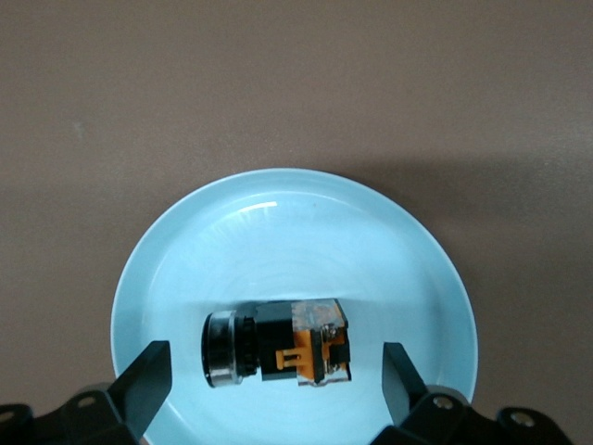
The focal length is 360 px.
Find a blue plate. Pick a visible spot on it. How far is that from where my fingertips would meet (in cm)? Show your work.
Where the fingertips would meet: at (276, 362), depth: about 16.4 cm
Blue plate: at (276, 234), depth: about 18.4 cm
Forward = object depth - fingertip depth = 18.4 - 16.4 = 2.0 cm
Right of the fingertips: about -0.1 cm
Down from the fingertips: about -5.8 cm
Distance = sqrt(forward^2 + right^2 + down^2) = sqrt(2.0^2 + (-0.1)^2 + (-5.8)^2) = 6.1 cm
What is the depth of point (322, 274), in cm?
18.5
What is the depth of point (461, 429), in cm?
9.6
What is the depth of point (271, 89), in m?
0.18
